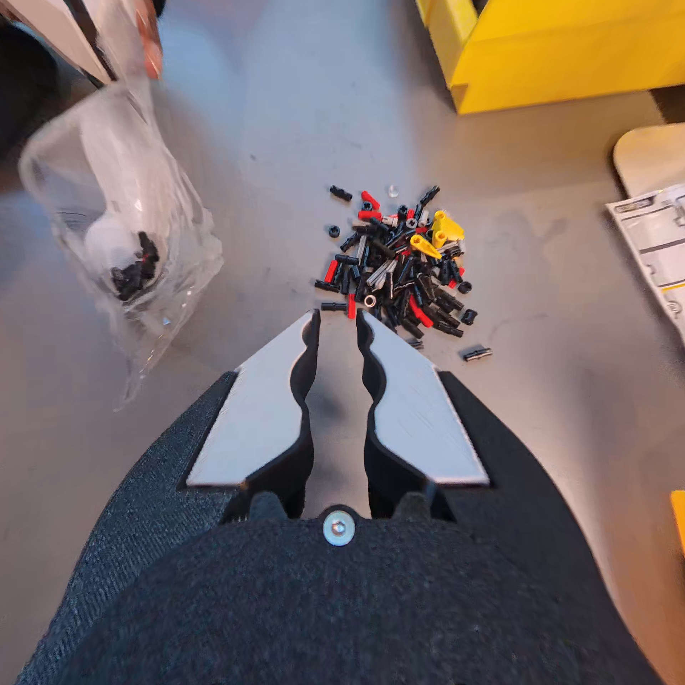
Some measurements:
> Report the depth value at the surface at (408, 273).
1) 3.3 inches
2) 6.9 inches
2
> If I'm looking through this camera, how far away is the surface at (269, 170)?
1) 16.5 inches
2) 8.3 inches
2
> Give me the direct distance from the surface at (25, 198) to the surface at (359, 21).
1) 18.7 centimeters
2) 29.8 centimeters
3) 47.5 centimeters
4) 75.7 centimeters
2
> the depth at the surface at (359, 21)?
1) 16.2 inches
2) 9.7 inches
2
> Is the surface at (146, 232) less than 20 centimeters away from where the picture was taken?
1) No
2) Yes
2
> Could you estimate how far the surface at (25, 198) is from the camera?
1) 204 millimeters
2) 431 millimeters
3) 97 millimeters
1
